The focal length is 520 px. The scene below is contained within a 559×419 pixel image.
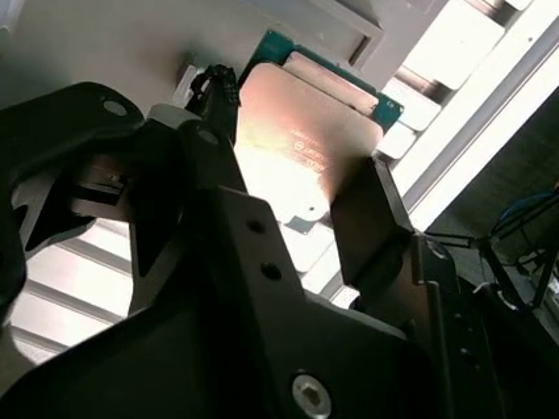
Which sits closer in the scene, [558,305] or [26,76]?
[26,76]

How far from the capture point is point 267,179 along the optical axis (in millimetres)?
158

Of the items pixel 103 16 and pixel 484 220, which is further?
pixel 484 220

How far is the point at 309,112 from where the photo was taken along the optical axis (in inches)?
5.74

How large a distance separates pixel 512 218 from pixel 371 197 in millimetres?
1160

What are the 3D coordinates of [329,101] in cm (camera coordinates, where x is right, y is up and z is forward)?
(1.4, 3.0, 14.4)

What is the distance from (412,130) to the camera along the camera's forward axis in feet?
0.775

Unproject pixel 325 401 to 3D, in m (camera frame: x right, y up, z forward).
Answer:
(0.006, -0.024, 0.067)

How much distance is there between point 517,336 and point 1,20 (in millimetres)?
198

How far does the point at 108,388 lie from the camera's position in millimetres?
63

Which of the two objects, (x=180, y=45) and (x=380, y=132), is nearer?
(x=380, y=132)

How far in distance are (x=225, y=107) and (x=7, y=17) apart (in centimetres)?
11.8

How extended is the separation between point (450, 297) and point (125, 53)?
0.523 ft

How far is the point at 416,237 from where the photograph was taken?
12.5cm

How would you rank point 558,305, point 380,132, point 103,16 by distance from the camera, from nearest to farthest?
point 380,132
point 103,16
point 558,305

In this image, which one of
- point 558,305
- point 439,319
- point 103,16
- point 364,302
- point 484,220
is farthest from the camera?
point 484,220

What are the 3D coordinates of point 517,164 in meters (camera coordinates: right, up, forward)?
(0.555, 0.105, 1.229)

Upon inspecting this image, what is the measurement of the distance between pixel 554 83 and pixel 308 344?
7.93 inches

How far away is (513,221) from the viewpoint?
3.904 ft

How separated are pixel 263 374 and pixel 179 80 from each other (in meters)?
0.161

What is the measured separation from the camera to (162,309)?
78mm

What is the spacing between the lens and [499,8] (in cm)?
20.6

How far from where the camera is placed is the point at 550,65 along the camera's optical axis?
0.716 ft
